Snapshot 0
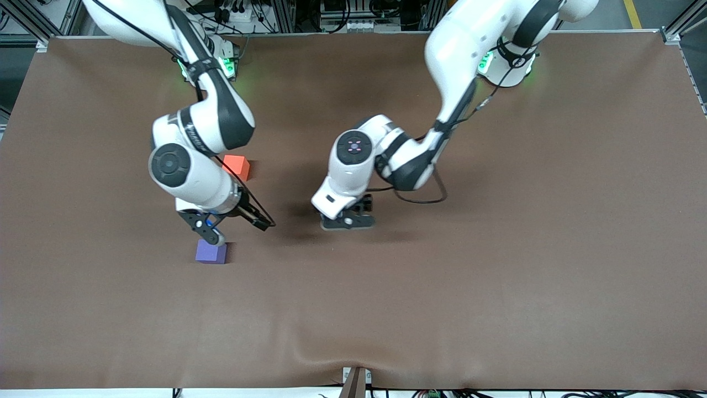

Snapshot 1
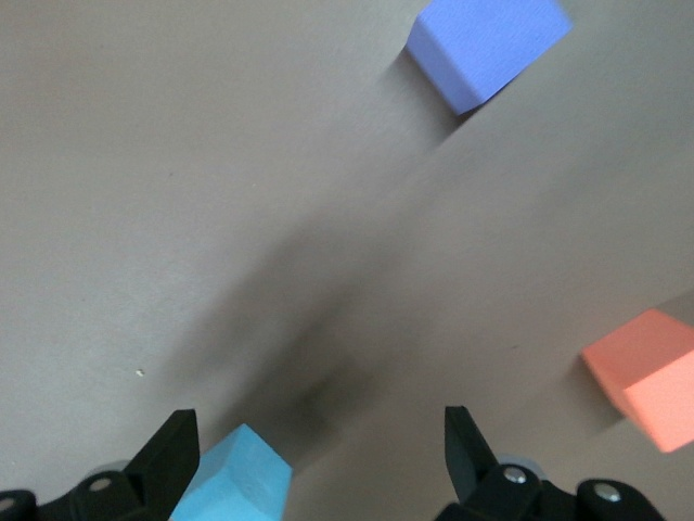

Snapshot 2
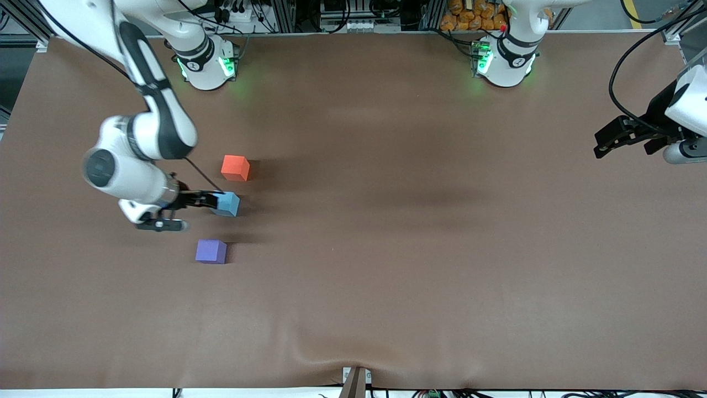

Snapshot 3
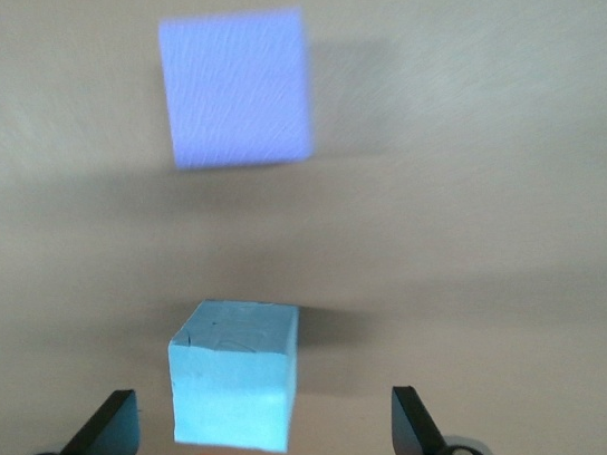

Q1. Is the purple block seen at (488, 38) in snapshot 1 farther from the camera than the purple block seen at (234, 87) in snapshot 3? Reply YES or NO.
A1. YES

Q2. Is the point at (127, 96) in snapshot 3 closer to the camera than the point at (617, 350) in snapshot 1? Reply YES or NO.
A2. YES

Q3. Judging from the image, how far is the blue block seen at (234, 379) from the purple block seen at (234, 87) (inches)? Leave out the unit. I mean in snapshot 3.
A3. 5.3

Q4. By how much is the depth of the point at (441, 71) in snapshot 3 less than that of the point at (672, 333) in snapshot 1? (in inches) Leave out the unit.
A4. 2.5

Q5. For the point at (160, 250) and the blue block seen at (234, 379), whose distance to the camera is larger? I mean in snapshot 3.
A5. point at (160, 250)

